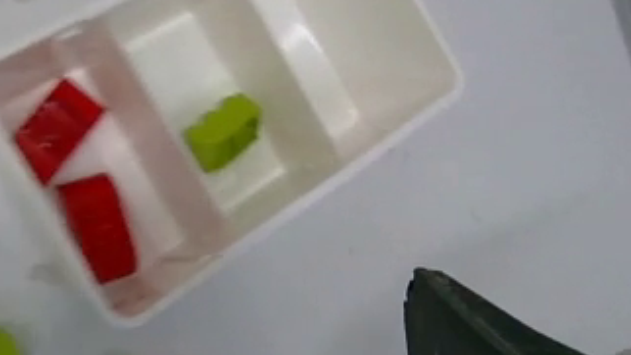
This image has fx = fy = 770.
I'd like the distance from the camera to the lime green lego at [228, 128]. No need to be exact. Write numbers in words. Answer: Forty-six centimetres.
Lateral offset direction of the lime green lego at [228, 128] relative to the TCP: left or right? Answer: Right.
